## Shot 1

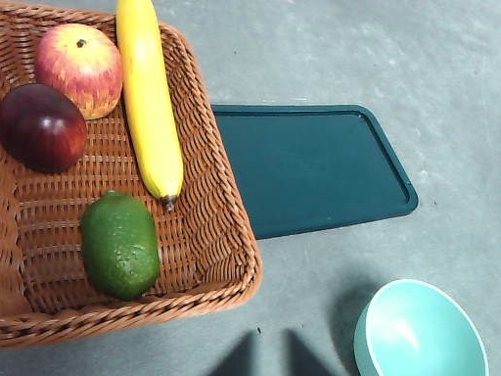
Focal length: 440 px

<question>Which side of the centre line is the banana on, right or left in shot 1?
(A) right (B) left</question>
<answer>B</answer>
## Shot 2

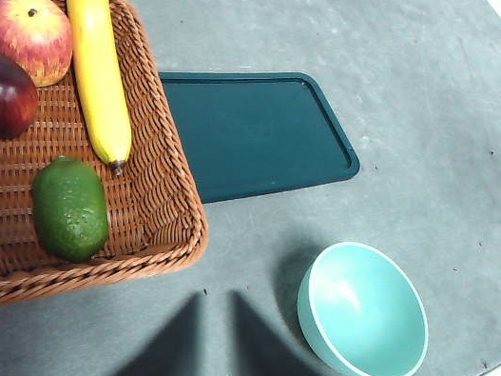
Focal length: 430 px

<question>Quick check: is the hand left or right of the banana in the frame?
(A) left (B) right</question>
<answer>B</answer>
